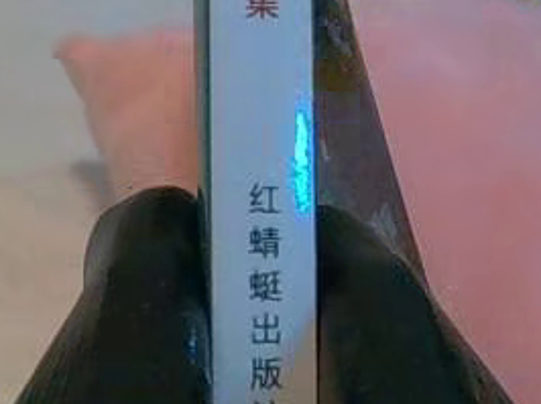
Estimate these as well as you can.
Depth estimate for the surface at (253,224), please. Round it. Tell me briefly.
I'd estimate 8 centimeters.
How much is the distance from the surface at (452,43) to the surface at (214,338)? Round it. Tell me briefly.
About 25 centimeters apart.
depth from camera for the surface at (251,372)
Round it. Tell me briefly.
Roughly 7 centimeters.
Which of the surface at (153,307) and the surface at (452,43) is at the front, depth-wise? Tell me briefly.
the surface at (153,307)
How far into the scene is the surface at (251,376), counting from the camera? Round it. Tell me briefly.
Roughly 7 centimeters from the viewpoint.
depth from camera for the surface at (509,84)
Round it. Tell me briefly.
I'd estimate 29 centimeters.
